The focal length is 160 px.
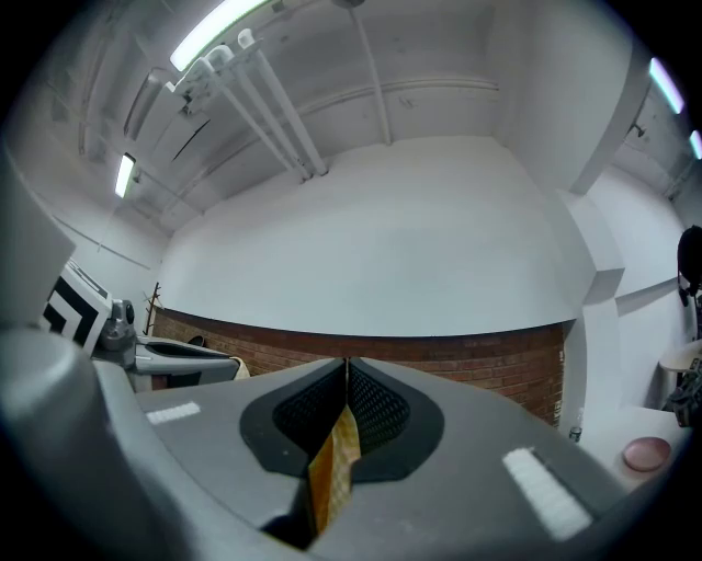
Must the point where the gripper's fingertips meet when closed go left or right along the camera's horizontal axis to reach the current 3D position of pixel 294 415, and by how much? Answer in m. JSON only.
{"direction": "left", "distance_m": 0.019}

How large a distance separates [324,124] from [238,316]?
183.1 centimetres

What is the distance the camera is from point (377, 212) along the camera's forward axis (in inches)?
41.82

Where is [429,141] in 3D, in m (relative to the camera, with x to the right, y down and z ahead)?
(0.737, -1.251, 1.197)

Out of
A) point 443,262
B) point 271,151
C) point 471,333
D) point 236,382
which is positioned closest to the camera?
point 236,382

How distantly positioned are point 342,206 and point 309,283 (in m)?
0.62

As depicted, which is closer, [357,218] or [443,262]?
[443,262]

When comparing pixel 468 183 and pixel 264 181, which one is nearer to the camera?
pixel 468 183

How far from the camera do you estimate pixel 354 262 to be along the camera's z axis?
0.98 m

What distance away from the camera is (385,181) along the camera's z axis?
1.15 metres

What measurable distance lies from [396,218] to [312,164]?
1055 millimetres

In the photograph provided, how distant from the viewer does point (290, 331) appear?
0.97 m

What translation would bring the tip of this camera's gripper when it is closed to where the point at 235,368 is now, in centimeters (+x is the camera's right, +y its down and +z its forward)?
(-10.4, 3.7, 2.3)

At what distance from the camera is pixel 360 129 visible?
125.6 cm

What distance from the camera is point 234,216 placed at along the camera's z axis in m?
1.68

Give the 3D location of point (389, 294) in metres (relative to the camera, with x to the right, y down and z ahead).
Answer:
(0.210, 0.093, 0.854)

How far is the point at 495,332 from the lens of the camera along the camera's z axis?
636 millimetres

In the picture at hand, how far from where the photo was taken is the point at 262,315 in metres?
1.05

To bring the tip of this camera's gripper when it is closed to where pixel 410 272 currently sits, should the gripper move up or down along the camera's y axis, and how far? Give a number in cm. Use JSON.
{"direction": "up", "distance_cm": 7.6}

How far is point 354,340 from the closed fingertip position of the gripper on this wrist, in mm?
901

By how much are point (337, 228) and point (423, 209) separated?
0.59 meters

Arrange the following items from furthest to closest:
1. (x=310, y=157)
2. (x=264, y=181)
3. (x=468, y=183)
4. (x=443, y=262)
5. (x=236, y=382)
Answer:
(x=264, y=181)
(x=310, y=157)
(x=468, y=183)
(x=443, y=262)
(x=236, y=382)

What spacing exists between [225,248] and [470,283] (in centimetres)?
210.7

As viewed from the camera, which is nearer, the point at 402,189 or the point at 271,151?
the point at 402,189

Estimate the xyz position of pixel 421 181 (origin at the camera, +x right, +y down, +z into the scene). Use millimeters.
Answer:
(521, -692, 1051)

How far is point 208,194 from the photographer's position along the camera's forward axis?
1872 mm

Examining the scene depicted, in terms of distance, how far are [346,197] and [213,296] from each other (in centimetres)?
150.1
